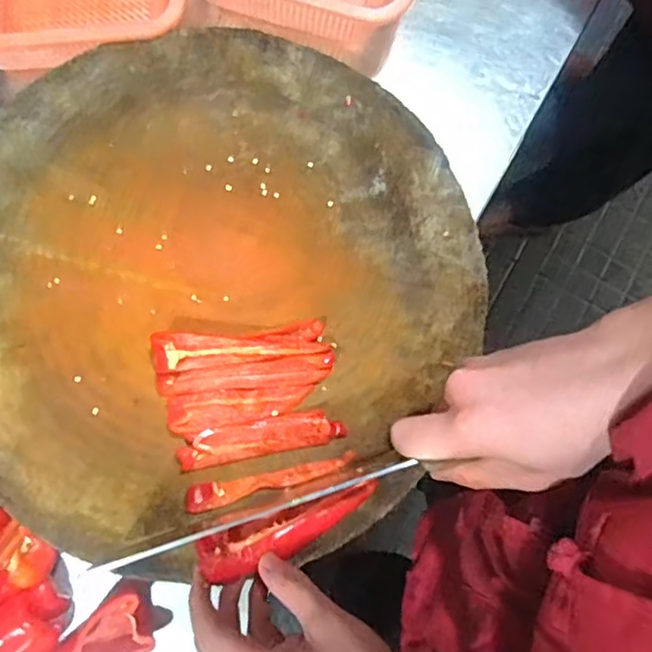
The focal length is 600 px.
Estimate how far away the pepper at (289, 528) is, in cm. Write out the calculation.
Edges: (196, 552), (374, 492)
Actual size ≈ 12.4 cm
Apparent size = √((374 − 196)² + (552 − 492)²) = 188 px
Distance from the camera = focal length × actual size / apparent size = 600 × 12.4 / 188 = 39.6 cm
